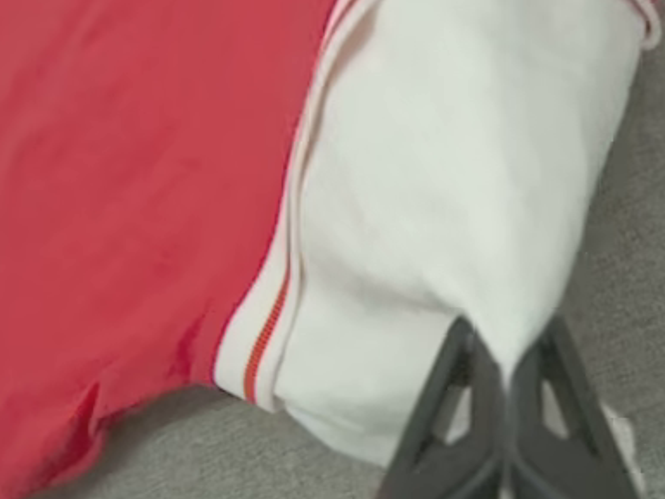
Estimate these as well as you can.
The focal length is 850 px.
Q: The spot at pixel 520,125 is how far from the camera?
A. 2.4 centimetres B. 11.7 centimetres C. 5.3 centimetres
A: B
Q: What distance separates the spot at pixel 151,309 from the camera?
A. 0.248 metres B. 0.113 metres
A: A
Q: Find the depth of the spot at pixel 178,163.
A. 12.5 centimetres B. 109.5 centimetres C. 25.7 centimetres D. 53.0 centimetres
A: C
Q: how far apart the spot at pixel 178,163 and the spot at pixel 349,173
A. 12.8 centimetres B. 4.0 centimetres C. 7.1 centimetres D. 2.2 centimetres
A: A
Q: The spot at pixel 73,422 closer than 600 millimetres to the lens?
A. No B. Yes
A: B
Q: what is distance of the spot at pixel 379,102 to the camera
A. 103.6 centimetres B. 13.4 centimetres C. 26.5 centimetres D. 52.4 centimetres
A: B
